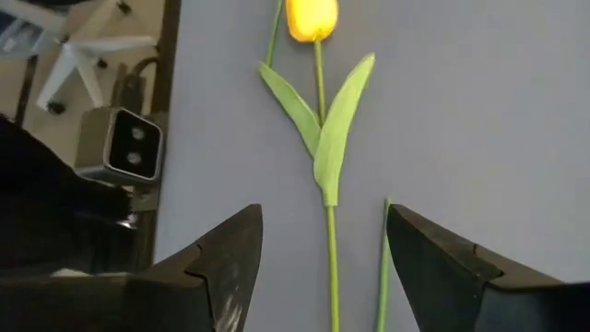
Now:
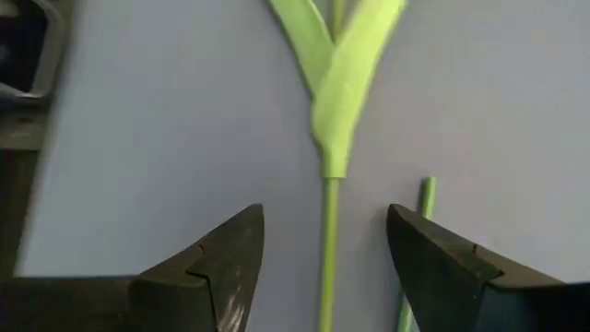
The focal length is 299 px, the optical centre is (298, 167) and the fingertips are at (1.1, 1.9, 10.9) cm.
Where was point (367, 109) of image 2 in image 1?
[347, 160]
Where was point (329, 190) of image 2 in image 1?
[328, 214]
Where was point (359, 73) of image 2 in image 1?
[338, 141]
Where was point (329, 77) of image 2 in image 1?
[320, 147]
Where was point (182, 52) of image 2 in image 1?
[232, 139]
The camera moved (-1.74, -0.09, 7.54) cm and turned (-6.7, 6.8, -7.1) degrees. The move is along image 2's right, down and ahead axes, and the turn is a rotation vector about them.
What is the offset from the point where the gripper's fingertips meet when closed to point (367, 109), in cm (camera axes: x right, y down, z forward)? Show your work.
Same point in image 1: (347, 160)
Lens distortion: small
With the camera's turn undone = (347, 160) rotated by (6.7, -6.8, 7.1) degrees = (314, 129)
Parallax in x = 314 − 367 = -53 px
Pixels from centre = 314 − 298 = 16 px
Depth = (focal length × move right − pixels from centre × move ahead) / parallax = (299 × (-1.74) − 16 × 7.54) / (-53) = (-520.26 − 120.64) / (-53) = -640.9 / (-53) = 12.1 cm
Right of the camera = (x − centre x) × depth / focal length = (367 − 298) × 12.1 / 299 = 2.8 cm
Down from the camera = (y − centre y) × depth / focal length = (109 − 167) × 12.1 / 299 = -2.3 cm
From the fingertips = (right, down, depth) − fingertips = (2.8, -2.3, 12.1) − (1.1, 1.9, 10.9) = (1.7, -4.2, 1.2) cm
Between the fingers? no
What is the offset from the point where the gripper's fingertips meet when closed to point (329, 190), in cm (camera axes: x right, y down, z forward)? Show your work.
Same point in image 1: (328, 214)
Lens distortion: small
With the camera's turn undone = (328, 214) rotated by (6.7, -6.8, 7.1) degrees = (289, 180)
Parallax in x = 289 − 329 = -40 px
Pixels from centre = 289 − 298 = -9 px
Depth = (focal length × move right − pixels from centre × move ahead) / parallax = (299 × (-1.74) − (-9) × 7.54) / (-40) = (-520.26 − (-67.86)) / (-40) = -452.4 / (-40) = 11.3 cm
Right of the camera = (x − centre x) × depth / focal length = (329 − 298) × 11.3 / 299 = 1.2 cm
Down from the camera = (y − centre y) × depth / focal length = (190 − 167) × 11.3 / 299 = 0.9 cm
From the fingertips = (right, down, depth) − fingertips = (1.2, 0.9, 11.3) − (1.1, 1.9, 10.9) = (0.1, -1.0, 0.4) cm
Between the fingers? maybe
